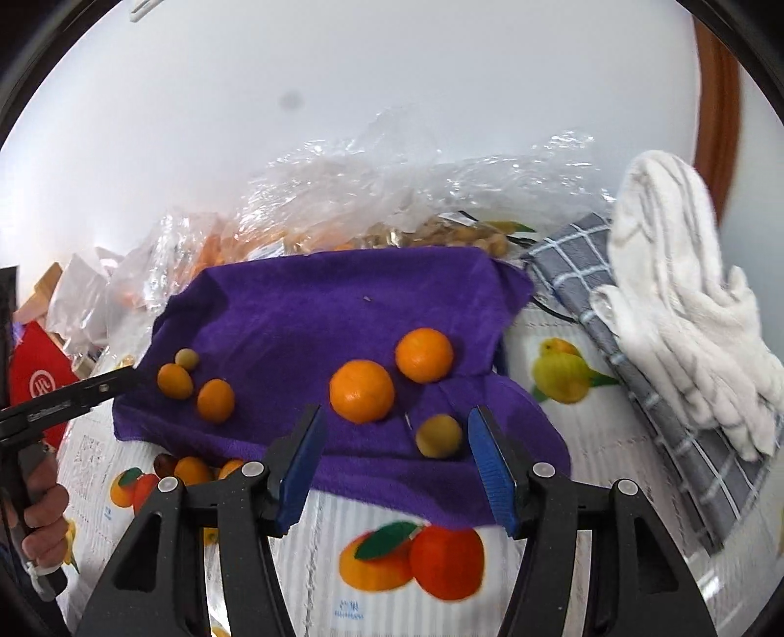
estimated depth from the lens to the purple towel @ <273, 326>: 277 mm
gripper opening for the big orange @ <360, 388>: 41 mm
